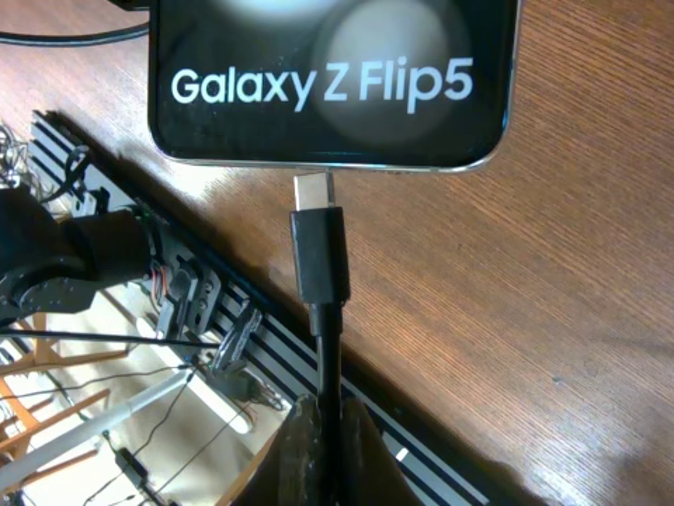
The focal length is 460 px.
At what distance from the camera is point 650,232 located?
0.234 meters

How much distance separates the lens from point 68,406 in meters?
2.321

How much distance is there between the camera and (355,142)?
0.081 meters

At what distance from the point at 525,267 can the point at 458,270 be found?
0.134ft

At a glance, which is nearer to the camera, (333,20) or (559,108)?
(333,20)

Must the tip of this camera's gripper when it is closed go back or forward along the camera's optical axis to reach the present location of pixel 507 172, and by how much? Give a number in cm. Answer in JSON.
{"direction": "forward", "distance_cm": 16.9}

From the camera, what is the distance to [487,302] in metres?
0.288

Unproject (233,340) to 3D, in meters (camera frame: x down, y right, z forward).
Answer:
(0.072, -0.085, 0.374)

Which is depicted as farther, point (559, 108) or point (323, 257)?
point (559, 108)

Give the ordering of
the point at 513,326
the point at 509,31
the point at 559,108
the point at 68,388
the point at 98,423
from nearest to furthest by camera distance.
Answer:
the point at 509,31
the point at 559,108
the point at 513,326
the point at 98,423
the point at 68,388

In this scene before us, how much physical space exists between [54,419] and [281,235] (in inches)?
92.02

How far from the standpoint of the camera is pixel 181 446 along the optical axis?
191.3cm

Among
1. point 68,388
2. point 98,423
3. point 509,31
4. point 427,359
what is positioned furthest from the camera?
point 68,388

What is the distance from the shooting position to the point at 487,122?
0.075 metres

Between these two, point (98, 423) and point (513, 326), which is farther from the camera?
point (98, 423)

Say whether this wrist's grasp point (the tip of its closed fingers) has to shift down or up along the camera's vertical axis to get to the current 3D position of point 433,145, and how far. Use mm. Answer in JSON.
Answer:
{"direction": "up", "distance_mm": 53}

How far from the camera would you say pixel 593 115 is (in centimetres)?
23.6

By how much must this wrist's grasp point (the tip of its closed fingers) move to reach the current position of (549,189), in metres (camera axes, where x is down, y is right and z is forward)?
(-0.070, 0.120, 0.160)

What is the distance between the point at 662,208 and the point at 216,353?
1.045 ft

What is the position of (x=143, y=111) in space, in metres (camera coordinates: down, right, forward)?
(-0.128, -0.175, 0.411)

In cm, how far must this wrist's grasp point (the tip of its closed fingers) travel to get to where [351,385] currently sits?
25.5

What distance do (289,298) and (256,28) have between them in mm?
300

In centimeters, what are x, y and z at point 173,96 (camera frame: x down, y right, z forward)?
(-3.1, -3.3, 9.1)

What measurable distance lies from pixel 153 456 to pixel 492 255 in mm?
2199

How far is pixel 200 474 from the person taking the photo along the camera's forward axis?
1896mm

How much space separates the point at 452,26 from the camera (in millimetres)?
75

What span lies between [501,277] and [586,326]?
0.054m
